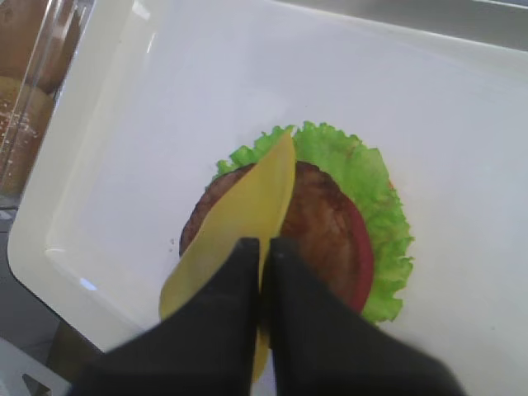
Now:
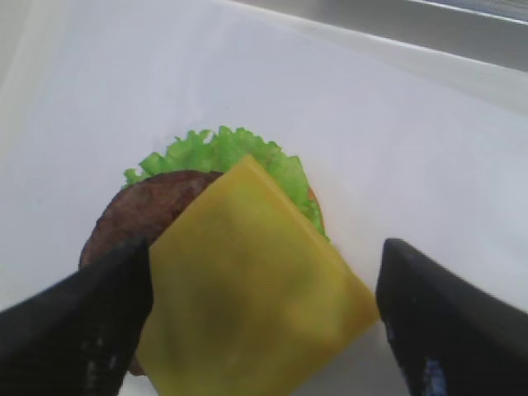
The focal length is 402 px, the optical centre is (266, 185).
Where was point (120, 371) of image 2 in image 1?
on the gripper
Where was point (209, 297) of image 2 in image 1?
hidden
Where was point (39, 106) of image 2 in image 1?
[135, 106]
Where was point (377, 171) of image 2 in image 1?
[455, 163]
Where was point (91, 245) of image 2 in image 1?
[191, 225]
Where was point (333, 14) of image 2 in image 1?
[412, 16]
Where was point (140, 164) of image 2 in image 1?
[230, 156]
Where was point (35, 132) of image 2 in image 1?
[132, 129]
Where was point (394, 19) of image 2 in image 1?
[474, 19]
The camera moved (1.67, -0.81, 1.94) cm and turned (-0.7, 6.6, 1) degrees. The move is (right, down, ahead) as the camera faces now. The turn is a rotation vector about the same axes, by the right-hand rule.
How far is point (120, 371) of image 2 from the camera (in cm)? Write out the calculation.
In image 1: it moves with the camera, so can't triangulate
Estimated depth ≈ 10.1 cm
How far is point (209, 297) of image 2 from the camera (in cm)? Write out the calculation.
In image 1: hidden, so can't triangulate
Estimated depth ≈ 16.2 cm
